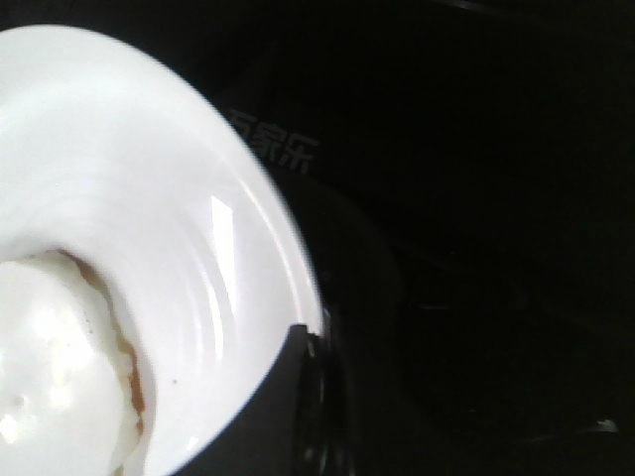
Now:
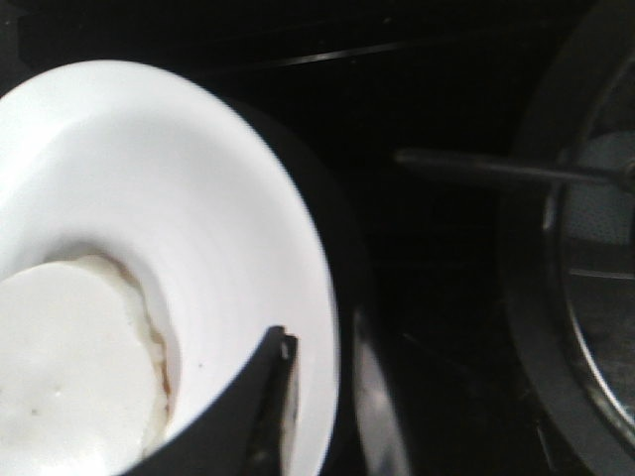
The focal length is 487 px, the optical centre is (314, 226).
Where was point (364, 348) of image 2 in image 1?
on the gripper
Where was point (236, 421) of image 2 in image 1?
on the gripper
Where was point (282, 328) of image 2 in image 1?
on the gripper
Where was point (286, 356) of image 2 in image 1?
on the gripper
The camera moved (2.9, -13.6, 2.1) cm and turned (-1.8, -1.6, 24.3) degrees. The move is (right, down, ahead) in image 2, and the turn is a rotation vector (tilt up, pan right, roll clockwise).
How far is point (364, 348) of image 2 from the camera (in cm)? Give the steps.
Same point in image 1: it moves with the camera, so can't triangulate
Depth by eye ≈ 10.1 cm
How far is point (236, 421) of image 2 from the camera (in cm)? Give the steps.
Same point in image 1: it moves with the camera, so can't triangulate
Depth by eye ≈ 7.2 cm
